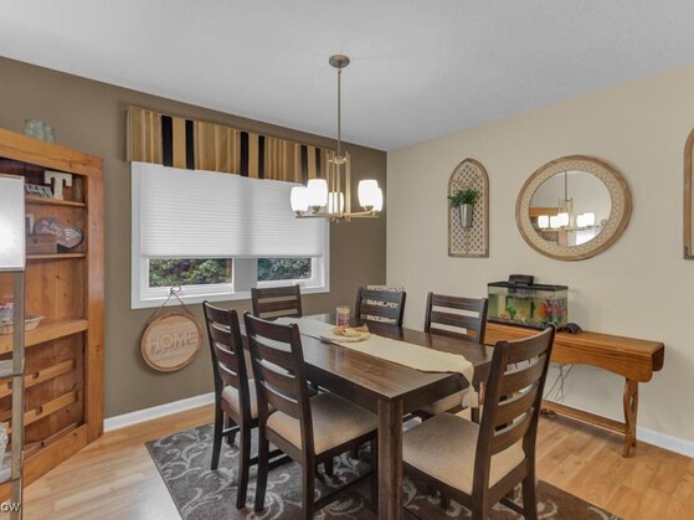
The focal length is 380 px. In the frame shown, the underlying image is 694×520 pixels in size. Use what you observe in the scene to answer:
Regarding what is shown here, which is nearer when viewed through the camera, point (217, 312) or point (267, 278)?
point (217, 312)

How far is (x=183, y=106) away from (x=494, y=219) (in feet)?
9.40

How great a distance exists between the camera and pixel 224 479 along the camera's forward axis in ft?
7.16

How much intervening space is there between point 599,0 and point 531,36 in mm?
355

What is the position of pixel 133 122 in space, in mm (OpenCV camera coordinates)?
(-1579, -1019, 2827)

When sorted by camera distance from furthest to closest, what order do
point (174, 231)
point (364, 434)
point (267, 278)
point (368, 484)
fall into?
point (267, 278) > point (174, 231) > point (368, 484) > point (364, 434)

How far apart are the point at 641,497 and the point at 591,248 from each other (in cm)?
163

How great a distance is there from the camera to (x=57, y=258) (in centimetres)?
245

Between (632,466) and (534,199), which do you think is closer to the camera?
(632,466)

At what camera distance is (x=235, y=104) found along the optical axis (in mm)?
3124

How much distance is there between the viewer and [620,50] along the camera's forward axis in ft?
7.50

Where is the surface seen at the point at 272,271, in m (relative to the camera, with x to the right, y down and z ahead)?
(-0.73, 0.11, 3.73)

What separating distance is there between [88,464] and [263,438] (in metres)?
1.31

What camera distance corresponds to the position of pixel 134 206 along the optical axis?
289cm

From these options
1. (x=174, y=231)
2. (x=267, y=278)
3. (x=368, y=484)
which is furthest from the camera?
(x=267, y=278)

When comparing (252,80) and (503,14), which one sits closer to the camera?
(503,14)

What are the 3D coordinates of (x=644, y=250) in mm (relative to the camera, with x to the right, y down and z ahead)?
(2075, -69, 2642)

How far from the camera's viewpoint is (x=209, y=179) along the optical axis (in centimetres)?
322

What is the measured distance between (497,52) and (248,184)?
222 cm

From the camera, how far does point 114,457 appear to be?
2420 millimetres

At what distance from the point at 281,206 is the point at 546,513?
9.84 feet

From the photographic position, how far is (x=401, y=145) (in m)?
4.31

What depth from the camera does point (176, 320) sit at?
10.0 ft
